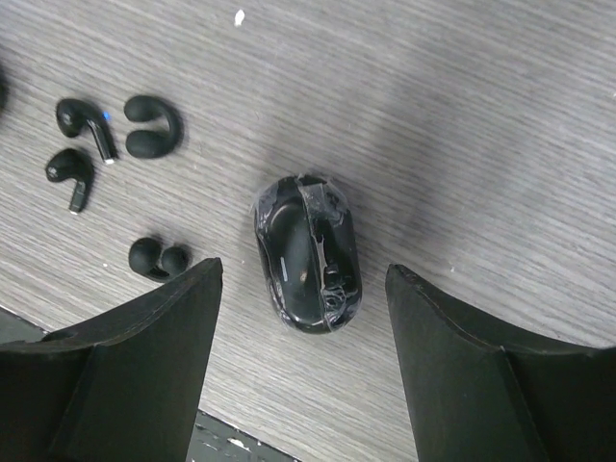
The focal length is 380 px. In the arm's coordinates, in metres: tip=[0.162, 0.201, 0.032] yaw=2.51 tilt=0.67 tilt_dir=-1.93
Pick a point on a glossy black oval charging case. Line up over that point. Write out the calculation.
Glossy black oval charging case: at (306, 252)
Where the gripper would land: (302, 276)
Gap right in the image: about 0.005 m
Gap up in the image: about 0.016 m
Image right, in the arm's axes = (cos(yaw), sin(yaw)) = (cos(2.51), sin(2.51)) = (-0.807, 0.590)
Image up, in the arm's axes = (-sin(yaw), cos(yaw)) = (-0.590, -0.807)
Move = gap right * image right + gap up * image up = 0.005 * (-0.807, 0.590) + 0.016 * (-0.590, -0.807) = (-0.013, -0.010) m
Target = tip + move = (0.162, 0.201) + (-0.013, -0.010) = (0.149, 0.191) m
Distance to move = sqrt((-0.013)^2 + (-0.010)^2) = 0.016 m
Lined up to begin with (within 0.02 m)? 0.016 < 0.02, so yes
